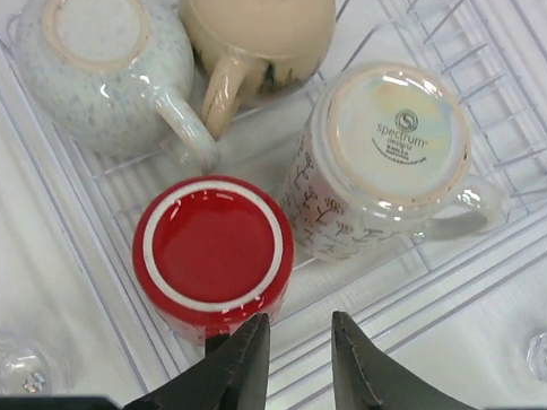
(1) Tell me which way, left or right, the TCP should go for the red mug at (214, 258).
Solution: From the hand's current position, the red mug at (214, 258) is to the left.
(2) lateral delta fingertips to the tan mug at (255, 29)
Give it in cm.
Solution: Lining my fingers up with the tan mug at (255, 29) takes a sideways move of 2.6 cm to the left.
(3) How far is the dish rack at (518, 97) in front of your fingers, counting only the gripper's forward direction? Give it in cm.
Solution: The gripper's remaining advance to be level with the dish rack at (518, 97) is 30.5 cm.
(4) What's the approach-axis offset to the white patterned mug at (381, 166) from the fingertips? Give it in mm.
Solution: Along the tool axis, the white patterned mug at (381, 166) sits beyond the tool tip by 93 mm.
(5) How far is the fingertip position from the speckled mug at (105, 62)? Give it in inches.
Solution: Measured from the fingertips, the speckled mug at (105, 62) is 7.0 in away.
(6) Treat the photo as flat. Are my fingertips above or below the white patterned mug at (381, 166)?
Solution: The fingertips appear below the white patterned mug at (381, 166) in the photo.
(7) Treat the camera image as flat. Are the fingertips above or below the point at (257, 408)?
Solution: In the camera image, the fingertips are above the point at (257, 408).
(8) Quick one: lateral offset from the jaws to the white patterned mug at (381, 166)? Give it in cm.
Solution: To line the gripper up with the white patterned mug at (381, 166), it needs to move 3.9 cm to the right.
